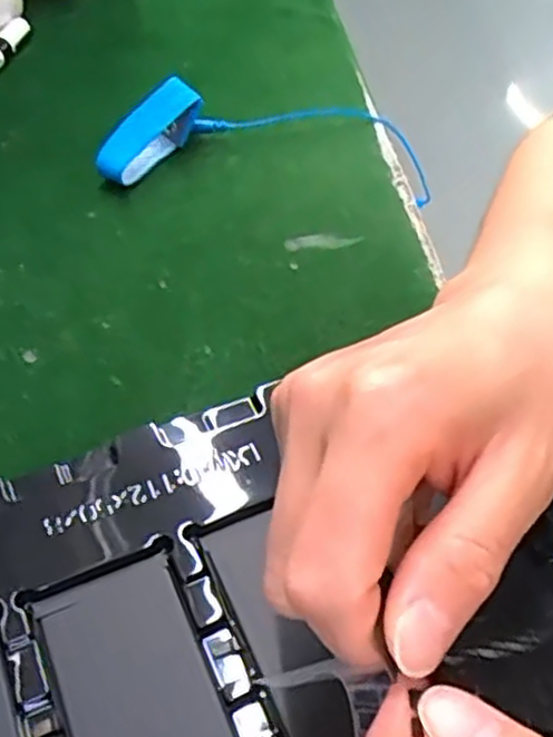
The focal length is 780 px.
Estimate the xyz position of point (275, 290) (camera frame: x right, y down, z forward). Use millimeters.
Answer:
(0, -39, 393)

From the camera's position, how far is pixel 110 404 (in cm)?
34.7

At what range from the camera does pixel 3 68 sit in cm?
51.0

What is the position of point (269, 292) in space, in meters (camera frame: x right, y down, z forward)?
(-0.003, -0.038, 0.391)

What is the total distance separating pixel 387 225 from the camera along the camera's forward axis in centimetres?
42.9

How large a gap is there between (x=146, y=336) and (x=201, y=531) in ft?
0.379

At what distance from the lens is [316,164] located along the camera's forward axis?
469 mm

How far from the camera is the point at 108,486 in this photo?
299 mm

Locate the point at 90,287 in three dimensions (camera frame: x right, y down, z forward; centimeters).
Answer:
(-9.3, -4.1, 39.2)

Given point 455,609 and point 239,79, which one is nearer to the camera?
point 455,609

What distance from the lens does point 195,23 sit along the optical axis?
580 millimetres

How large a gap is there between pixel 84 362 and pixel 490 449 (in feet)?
0.739

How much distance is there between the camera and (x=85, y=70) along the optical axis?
502 mm

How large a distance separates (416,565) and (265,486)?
135 mm

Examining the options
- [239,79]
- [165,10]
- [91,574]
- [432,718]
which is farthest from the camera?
[165,10]

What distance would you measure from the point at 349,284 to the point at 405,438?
23.1 cm

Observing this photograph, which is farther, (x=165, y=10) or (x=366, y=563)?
(x=165, y=10)

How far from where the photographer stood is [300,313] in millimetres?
382

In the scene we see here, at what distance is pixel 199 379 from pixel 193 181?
0.151 meters

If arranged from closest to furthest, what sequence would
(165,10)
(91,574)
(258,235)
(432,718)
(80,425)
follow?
1. (432,718)
2. (91,574)
3. (80,425)
4. (258,235)
5. (165,10)

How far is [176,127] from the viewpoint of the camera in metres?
0.458

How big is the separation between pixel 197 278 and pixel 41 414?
107 mm
